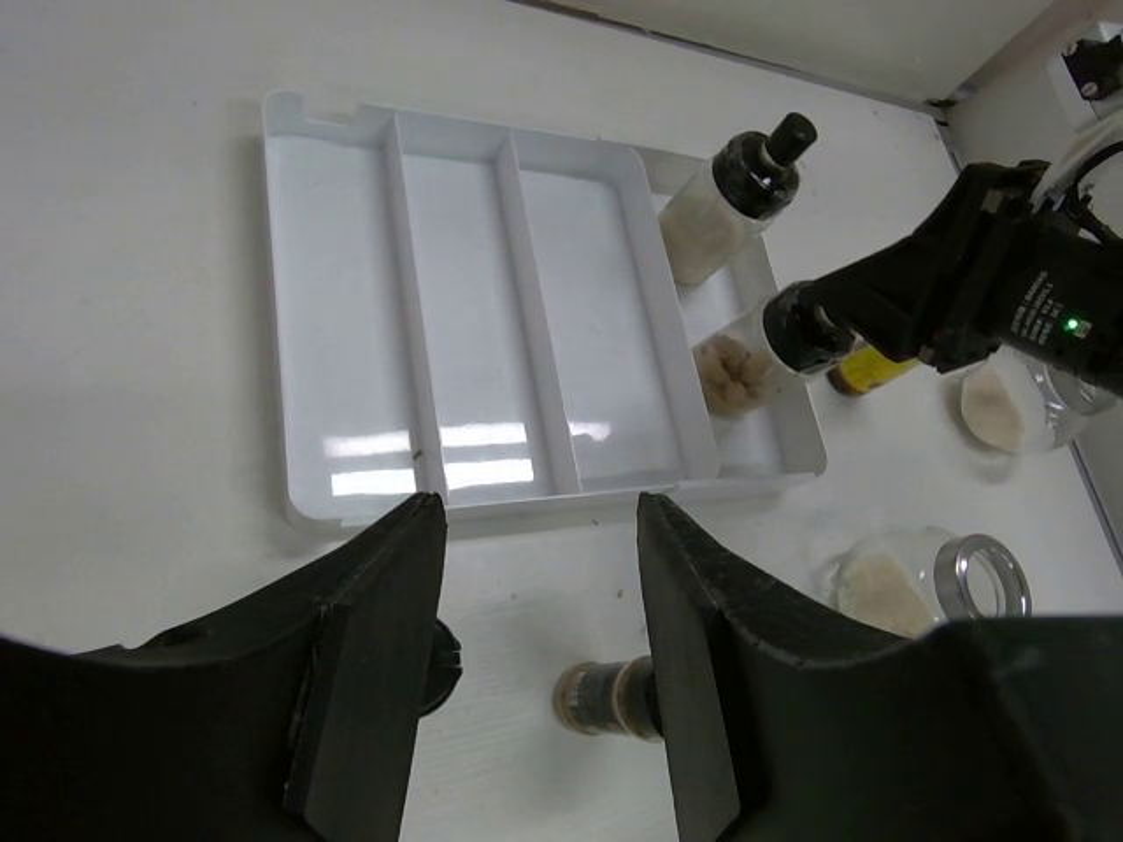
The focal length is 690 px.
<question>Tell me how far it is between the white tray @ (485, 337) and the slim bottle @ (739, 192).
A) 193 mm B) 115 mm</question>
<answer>A</answer>
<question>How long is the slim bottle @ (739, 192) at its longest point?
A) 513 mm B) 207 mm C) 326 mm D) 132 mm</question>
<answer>D</answer>
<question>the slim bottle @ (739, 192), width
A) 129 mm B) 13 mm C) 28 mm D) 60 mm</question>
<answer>D</answer>
